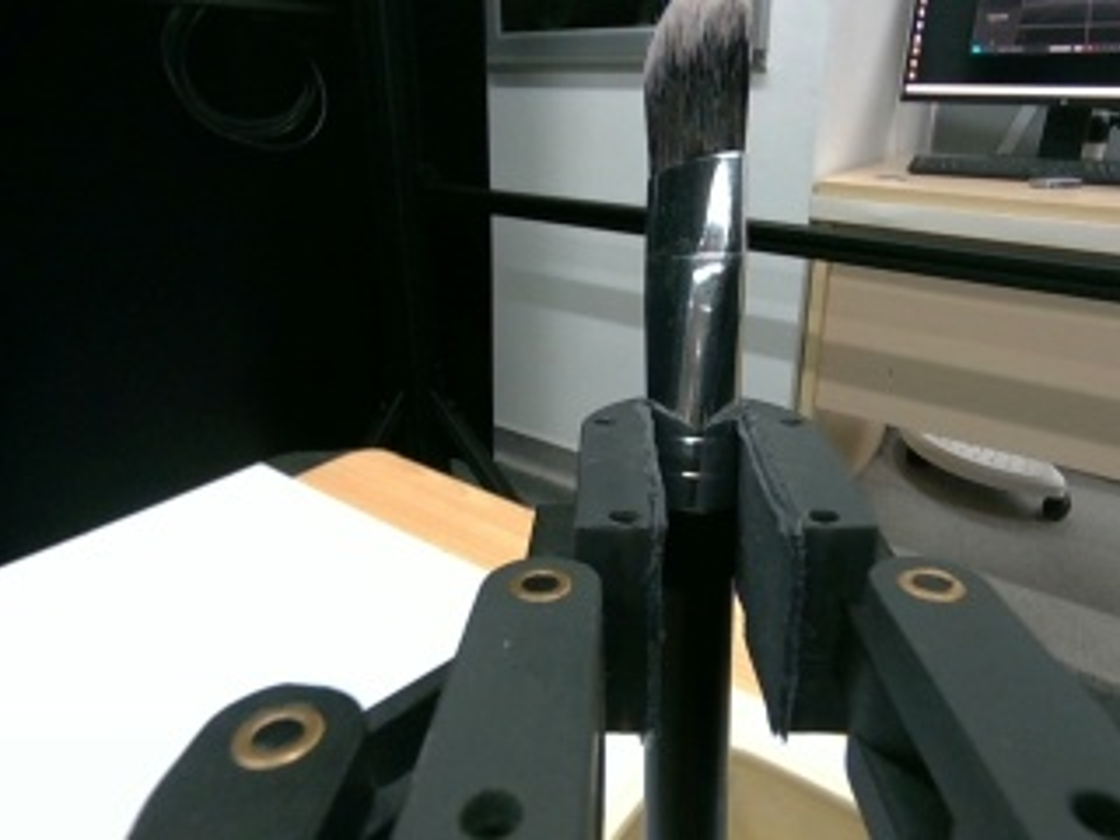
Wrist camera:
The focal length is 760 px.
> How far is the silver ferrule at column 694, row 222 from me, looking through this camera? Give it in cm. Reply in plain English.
The z-distance from the camera to the silver ferrule at column 694, row 222 is 8.2 cm.
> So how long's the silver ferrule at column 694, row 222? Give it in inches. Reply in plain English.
Measured end to end, the silver ferrule at column 694, row 222 is approximately 1.5 in.
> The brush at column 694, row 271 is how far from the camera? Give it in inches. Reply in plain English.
Along the camera's viewing axis, the brush at column 694, row 271 is 3.2 in out.
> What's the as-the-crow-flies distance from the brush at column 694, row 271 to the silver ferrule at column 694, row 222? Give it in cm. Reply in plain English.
The straight-line distance between the brush at column 694, row 271 and the silver ferrule at column 694, row 222 is 0.5 cm.
